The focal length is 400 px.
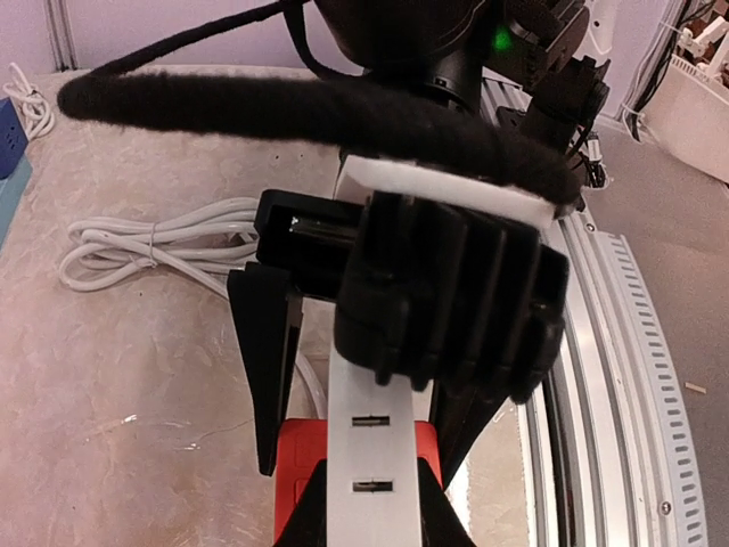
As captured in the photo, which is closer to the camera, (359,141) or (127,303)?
(359,141)

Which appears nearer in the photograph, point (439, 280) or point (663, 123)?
point (439, 280)

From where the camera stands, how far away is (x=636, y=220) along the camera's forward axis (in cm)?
40.1

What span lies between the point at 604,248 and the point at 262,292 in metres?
0.360

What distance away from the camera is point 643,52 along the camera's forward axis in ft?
1.597

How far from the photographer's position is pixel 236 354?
9.64 inches

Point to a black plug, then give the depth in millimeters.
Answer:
(444, 296), 49 millimeters

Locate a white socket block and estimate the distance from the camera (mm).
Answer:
[370, 456], 67 mm

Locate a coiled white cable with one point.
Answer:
(148,246)

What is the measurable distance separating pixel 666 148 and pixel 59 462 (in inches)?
34.70

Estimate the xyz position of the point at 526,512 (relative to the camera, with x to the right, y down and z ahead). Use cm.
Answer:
(9.8, 14.5, 20.2)

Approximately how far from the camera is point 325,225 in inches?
4.97

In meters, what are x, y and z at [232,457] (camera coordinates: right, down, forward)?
(-0.076, 0.104, 0.205)

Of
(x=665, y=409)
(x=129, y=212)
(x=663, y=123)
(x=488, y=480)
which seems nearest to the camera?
(x=488, y=480)

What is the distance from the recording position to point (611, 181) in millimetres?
442

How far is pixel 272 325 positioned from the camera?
12.6 cm

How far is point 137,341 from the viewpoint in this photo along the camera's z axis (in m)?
0.238

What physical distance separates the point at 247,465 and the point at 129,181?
28.2 cm

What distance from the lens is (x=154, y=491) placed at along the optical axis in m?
0.183

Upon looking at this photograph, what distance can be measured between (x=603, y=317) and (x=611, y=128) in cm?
43.0
